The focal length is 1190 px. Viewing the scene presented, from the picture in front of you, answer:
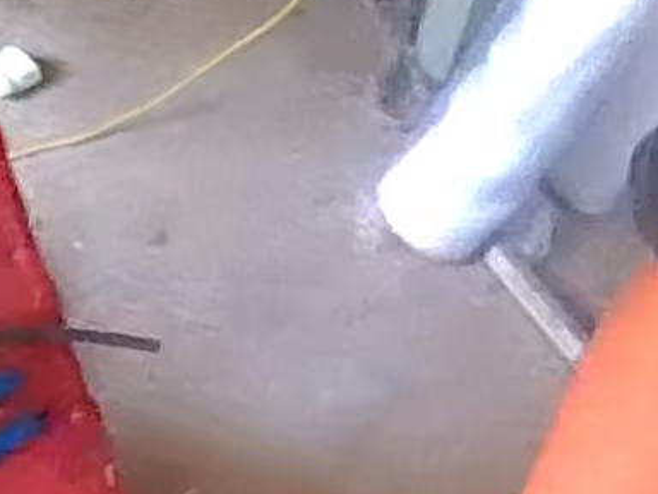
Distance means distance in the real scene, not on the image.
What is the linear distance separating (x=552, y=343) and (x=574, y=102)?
0.36 meters

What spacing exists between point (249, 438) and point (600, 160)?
0.69 metres

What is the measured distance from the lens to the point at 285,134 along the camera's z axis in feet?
6.55

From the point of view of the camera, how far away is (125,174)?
1918mm

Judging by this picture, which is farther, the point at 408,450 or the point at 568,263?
the point at 568,263

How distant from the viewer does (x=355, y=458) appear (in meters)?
1.68

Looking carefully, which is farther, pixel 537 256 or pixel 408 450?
pixel 537 256

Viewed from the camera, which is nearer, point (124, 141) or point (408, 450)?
point (408, 450)

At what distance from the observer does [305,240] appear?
6.206 ft

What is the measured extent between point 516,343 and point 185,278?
502 mm

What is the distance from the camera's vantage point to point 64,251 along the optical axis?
182.0 cm

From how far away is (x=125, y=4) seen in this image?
7.360ft

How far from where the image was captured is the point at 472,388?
5.730ft

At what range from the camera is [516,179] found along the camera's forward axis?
184.2 cm

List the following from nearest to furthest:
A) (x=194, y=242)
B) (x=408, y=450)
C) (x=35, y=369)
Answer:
(x=35, y=369) → (x=408, y=450) → (x=194, y=242)

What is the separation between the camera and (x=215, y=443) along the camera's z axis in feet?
5.28

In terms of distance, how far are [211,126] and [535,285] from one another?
58.8 cm

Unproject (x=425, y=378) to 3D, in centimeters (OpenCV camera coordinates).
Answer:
(13.7, 18.6, 174.8)

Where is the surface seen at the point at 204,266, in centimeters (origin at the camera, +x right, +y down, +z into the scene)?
(-19.3, 3.1, 184.3)

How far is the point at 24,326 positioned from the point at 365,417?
984mm

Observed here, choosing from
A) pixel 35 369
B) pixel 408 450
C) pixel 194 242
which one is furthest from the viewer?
pixel 194 242

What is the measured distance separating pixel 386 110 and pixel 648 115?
425 millimetres

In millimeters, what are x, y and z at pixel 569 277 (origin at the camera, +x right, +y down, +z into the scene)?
(373, 44, 1907)
